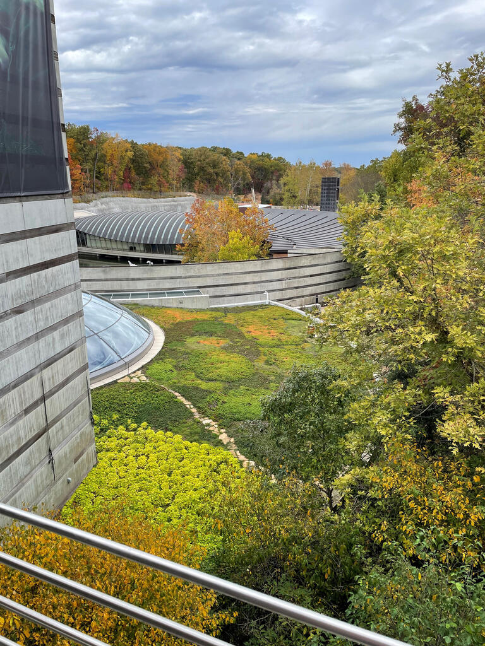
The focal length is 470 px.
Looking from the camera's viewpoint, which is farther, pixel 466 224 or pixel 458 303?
pixel 466 224

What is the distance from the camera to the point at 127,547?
1.87 m

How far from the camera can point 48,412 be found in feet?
31.0

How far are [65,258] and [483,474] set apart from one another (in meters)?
8.64

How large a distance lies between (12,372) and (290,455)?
17.3ft

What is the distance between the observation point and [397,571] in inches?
206

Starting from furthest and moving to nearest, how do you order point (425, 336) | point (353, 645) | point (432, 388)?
point (432, 388) > point (425, 336) > point (353, 645)

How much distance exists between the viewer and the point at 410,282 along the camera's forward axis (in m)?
8.79

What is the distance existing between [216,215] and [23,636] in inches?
1574

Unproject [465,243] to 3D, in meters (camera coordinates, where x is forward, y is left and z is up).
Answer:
(8.10, -3.85, 1.37)

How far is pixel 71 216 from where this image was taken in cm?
987

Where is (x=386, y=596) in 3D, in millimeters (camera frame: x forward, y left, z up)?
(5008, -1544, -2929)

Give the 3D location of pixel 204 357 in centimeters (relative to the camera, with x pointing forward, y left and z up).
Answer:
(2059, 165, -151)

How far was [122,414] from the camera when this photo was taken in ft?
49.0

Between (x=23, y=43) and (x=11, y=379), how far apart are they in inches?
217

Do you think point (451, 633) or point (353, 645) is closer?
point (451, 633)

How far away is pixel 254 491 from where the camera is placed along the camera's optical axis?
7539 millimetres

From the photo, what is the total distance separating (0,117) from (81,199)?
74383mm

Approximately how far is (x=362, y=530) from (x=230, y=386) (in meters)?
10.5

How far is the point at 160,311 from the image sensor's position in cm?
2844

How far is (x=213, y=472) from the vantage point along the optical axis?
35.1 ft

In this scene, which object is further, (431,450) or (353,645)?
(431,450)

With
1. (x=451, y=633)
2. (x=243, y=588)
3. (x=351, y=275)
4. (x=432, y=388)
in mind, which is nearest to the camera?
(x=243, y=588)
